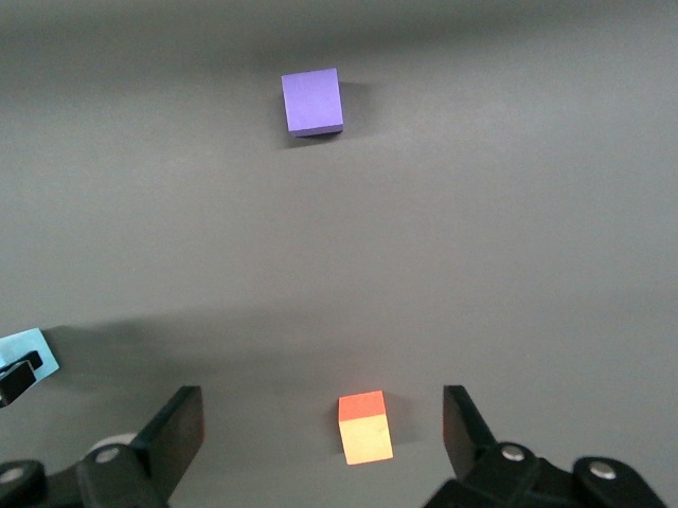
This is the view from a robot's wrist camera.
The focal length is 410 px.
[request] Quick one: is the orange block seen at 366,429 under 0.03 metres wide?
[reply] No.
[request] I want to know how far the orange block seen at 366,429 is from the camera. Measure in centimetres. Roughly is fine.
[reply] 52 centimetres.
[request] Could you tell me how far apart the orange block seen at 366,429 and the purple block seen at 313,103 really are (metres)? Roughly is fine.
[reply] 0.40 metres.
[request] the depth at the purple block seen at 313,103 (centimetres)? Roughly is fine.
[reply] 45 centimetres.
